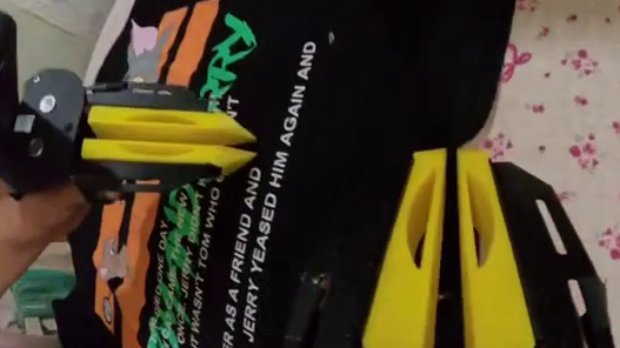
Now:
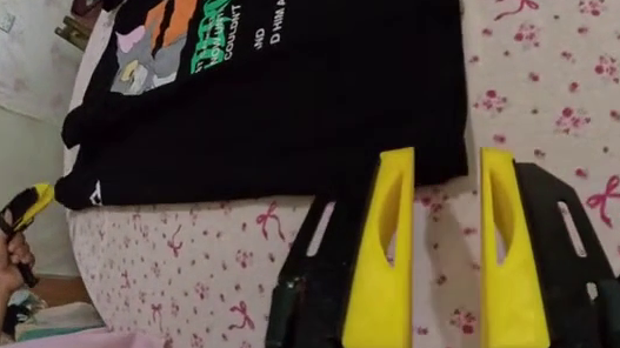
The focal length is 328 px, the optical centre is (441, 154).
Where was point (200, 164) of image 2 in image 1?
[187, 296]
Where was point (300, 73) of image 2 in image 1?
[297, 280]
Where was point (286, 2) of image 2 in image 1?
[294, 144]
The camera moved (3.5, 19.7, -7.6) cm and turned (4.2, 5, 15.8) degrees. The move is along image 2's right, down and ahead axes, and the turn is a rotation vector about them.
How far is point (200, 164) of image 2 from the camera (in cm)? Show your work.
In image 1: (187, 296)
Lens distortion: too large to triangulate
Depth by eye ≈ 27.6 cm
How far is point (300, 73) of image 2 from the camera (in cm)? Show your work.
In image 1: (297, 280)
Lens distortion: too large to triangulate
Depth by eye ≈ 26.4 cm
